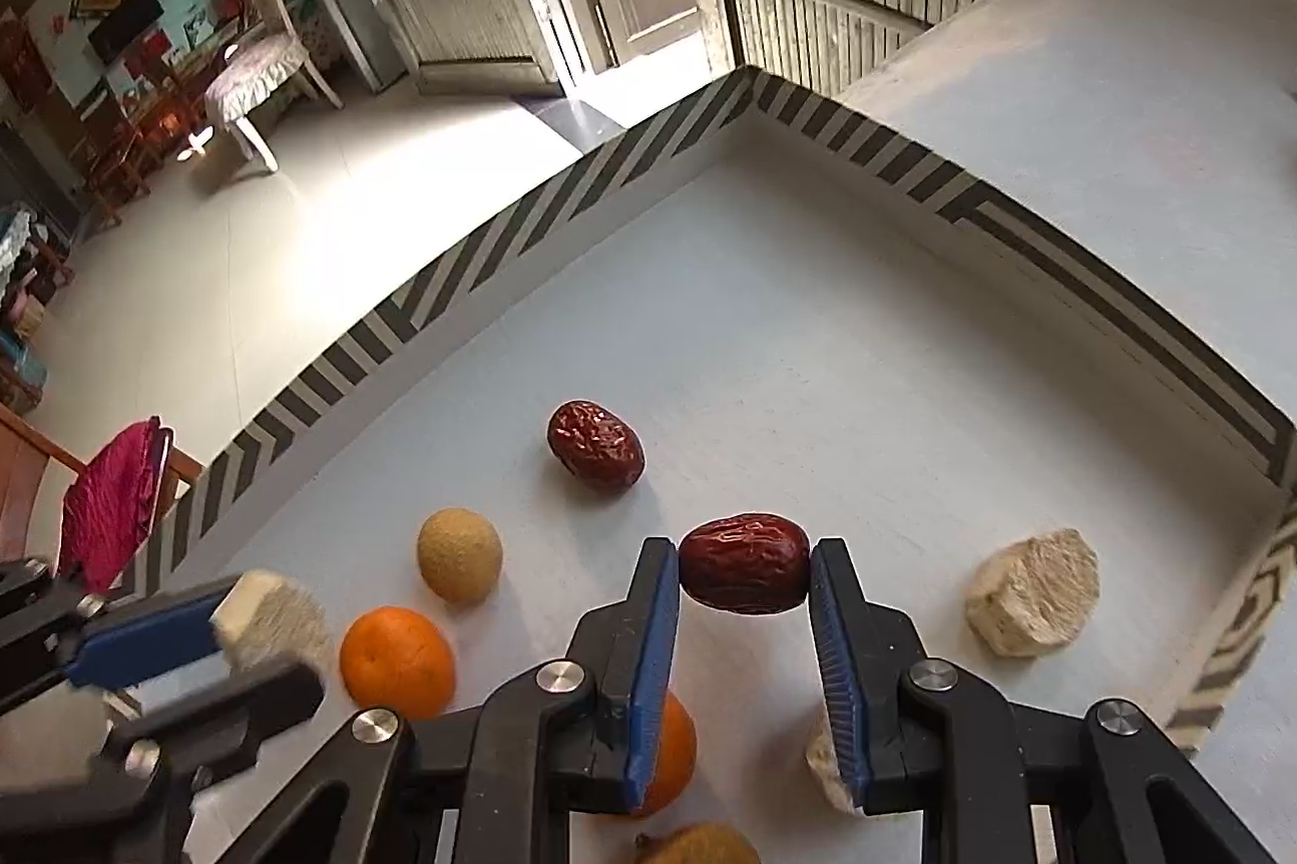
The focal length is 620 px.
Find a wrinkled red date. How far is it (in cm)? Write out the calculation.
Location: (742, 563)
Opposite edges: (744, 513), (744, 614)
Span in pixels = 614 - 513 = 101 px
Physical span ≈ 2.1 cm
Depth = focal length · physical span / span in pixels = 620 · 2.1 / 101 = 12.9 cm
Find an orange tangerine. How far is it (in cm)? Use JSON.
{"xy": [396, 663], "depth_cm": 12.3}
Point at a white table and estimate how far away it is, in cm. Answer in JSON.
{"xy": [1128, 112], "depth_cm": 21.7}
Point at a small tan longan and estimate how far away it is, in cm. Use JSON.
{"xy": [460, 555], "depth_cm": 13.9}
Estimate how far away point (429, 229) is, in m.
1.47
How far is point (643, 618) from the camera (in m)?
0.09
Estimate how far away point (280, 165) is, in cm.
193.9
